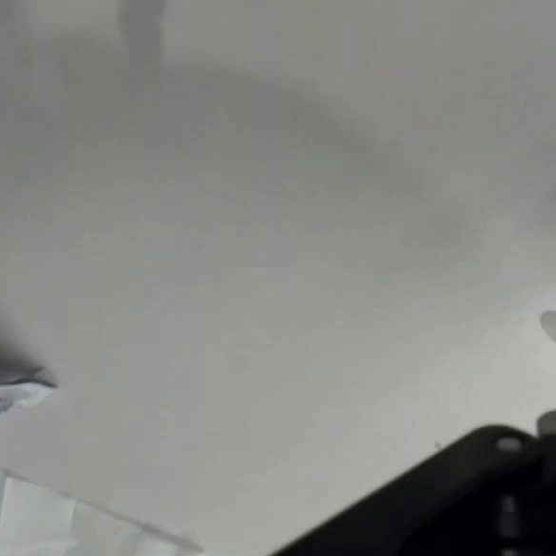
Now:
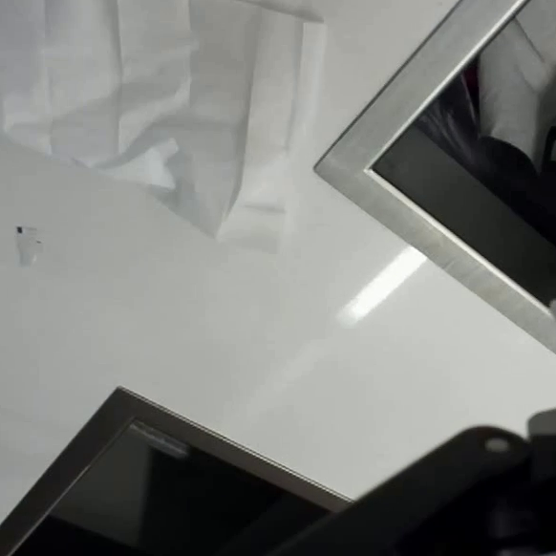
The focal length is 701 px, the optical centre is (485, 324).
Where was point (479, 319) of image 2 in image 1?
out of view
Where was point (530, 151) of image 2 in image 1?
out of view
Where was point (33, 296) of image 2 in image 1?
out of view
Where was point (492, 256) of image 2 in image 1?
out of view
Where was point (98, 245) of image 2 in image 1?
out of view
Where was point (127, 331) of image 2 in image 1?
out of view
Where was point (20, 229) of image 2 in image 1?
out of view
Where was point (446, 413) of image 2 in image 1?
out of view
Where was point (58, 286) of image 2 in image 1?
out of view
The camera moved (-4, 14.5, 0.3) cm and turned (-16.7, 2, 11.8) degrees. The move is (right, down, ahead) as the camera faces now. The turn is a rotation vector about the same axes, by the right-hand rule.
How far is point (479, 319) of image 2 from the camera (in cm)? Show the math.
In image 1: out of view, so can't triangulate
Depth by eye ≈ 37.8 cm
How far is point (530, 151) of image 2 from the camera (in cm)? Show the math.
In image 1: out of view, so can't triangulate
Depth by eye ≈ 48.0 cm
